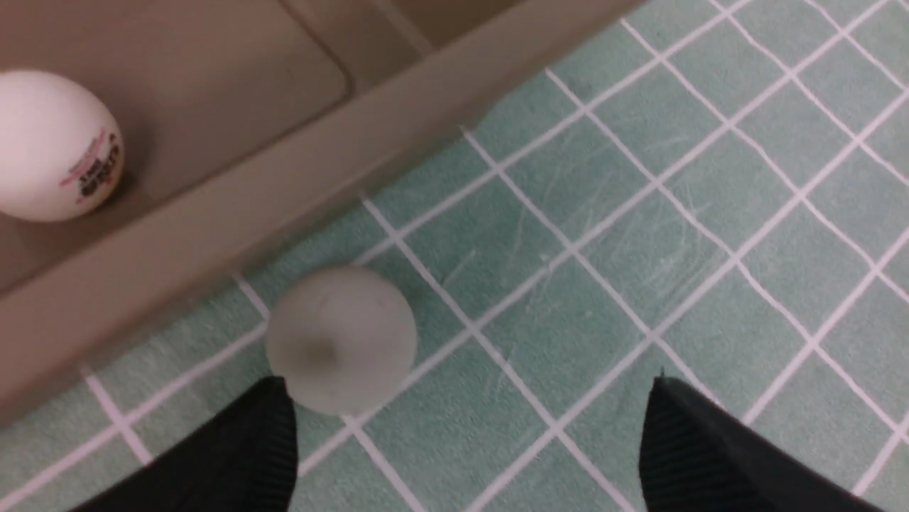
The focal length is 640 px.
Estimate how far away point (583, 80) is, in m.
0.269
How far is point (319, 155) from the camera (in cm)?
11.5
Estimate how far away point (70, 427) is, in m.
0.170
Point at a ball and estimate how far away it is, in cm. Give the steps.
Position in the image: (61, 139)
Edges: (62, 77), (62, 220)
Span in the image = 220 - 77 = 143 px
Actual span ≈ 4.0 cm
Depth = focal length * actual span / span in the image = 640 * 4.0 / 143 = 17.9 cm
